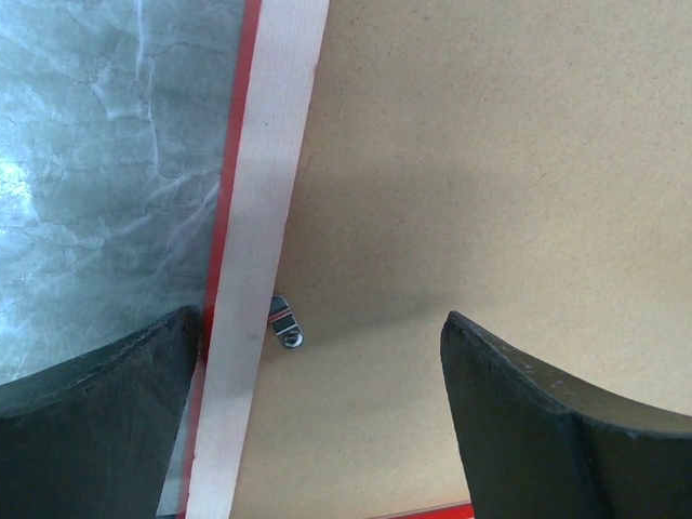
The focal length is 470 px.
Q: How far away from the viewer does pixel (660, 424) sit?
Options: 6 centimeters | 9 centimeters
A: 6 centimeters
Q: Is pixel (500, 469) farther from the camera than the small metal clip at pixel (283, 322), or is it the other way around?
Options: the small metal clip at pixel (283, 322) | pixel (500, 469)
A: the small metal clip at pixel (283, 322)
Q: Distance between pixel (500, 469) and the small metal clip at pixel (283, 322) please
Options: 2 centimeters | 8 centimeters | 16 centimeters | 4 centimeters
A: 8 centimeters
